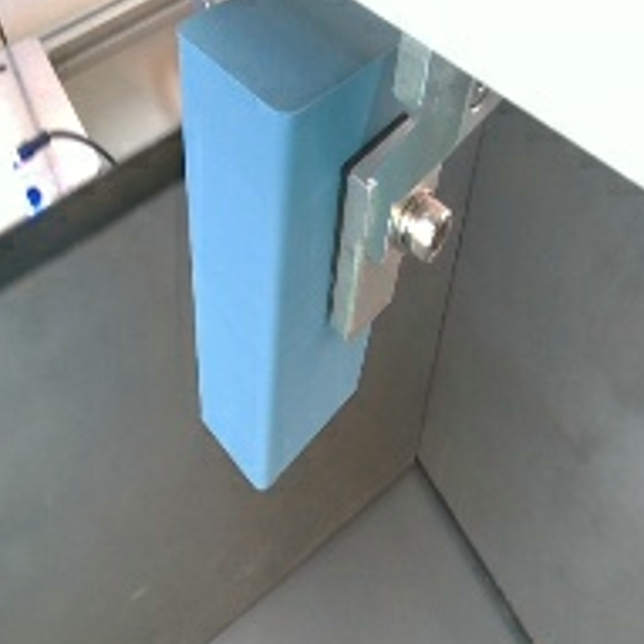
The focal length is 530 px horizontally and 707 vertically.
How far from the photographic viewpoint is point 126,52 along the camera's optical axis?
684 mm

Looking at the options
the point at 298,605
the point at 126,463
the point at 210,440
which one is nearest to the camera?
the point at 126,463

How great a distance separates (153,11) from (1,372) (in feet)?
1.812

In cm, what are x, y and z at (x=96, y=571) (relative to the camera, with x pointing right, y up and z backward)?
(-13.5, -11.2, -29.9)

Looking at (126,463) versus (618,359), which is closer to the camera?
(126,463)

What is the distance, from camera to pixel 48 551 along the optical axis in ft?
0.935

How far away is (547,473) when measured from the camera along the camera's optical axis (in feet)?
1.143

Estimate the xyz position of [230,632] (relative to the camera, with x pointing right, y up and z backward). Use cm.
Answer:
(-6.2, -15.9, -34.7)

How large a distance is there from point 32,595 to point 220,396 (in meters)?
0.207

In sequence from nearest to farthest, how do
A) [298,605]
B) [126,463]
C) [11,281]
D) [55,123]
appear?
[11,281], [126,463], [298,605], [55,123]

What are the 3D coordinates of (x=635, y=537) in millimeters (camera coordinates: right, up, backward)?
(183, -96, -321)

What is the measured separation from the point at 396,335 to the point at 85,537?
22.4cm

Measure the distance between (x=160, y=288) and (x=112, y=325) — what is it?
1.22 inches

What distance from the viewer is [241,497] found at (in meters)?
0.337

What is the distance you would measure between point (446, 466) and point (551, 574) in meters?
0.083

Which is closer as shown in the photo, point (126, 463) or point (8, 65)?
point (126, 463)

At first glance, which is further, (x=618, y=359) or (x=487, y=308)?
(x=487, y=308)

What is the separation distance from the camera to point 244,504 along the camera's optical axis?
0.338m

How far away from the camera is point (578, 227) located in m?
0.351

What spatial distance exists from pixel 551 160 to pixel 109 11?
1.852ft

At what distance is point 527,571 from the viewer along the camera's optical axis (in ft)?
1.149

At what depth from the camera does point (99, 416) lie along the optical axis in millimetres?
290

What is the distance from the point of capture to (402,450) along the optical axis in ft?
1.288
